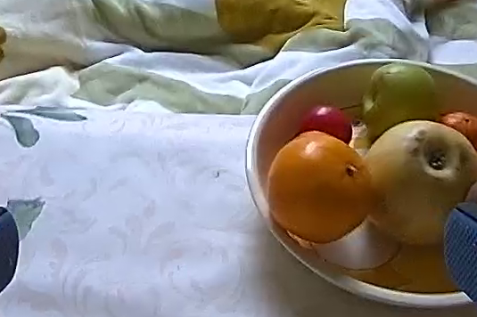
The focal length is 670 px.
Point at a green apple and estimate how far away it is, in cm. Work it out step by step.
Location: (400, 92)
Edges: (362, 108), (435, 83)
Span in pixels = sqrt((435 - 362)**2 + (108 - 83)**2) = 77 px
Actual span ~ 5.0 cm
Depth = focal length * actual span / span in pixels = 670 * 5.0 / 77 = 43.5 cm
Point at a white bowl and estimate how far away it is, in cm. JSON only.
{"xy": [341, 87], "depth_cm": 44.3}
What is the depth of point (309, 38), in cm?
73.9
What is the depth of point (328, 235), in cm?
32.4
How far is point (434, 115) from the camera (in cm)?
40.8
